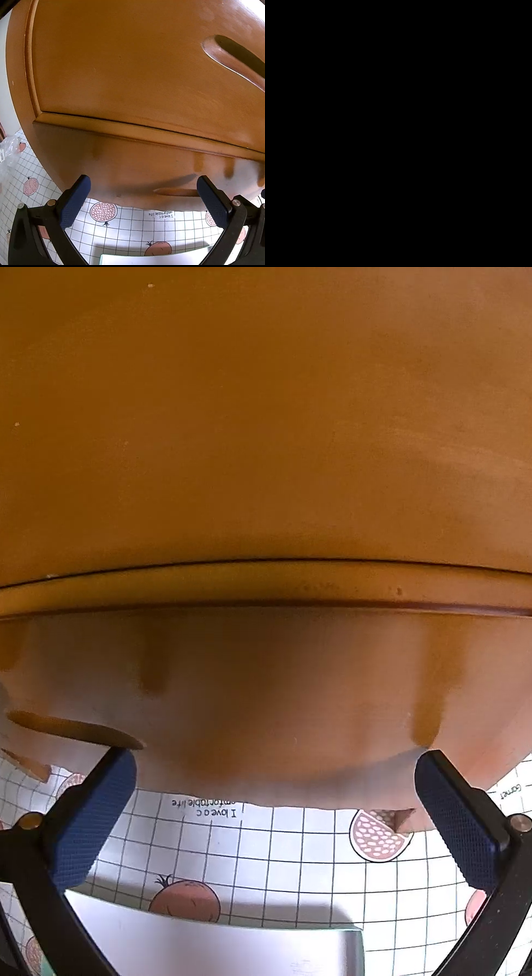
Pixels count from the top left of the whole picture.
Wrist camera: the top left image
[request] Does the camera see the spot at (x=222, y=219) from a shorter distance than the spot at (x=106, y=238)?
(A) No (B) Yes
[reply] B
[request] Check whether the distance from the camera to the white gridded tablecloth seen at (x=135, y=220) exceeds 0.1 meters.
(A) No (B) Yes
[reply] B
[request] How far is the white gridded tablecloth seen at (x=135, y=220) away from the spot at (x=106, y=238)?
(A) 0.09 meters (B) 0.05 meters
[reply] A
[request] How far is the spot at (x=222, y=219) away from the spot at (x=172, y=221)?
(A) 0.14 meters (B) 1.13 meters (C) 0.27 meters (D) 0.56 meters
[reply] C
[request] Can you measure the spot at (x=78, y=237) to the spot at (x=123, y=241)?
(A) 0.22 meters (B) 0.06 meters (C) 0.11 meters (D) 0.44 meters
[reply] C
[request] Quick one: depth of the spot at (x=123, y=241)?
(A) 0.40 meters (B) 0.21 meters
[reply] B
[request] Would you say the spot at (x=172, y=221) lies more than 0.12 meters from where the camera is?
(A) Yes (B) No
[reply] A
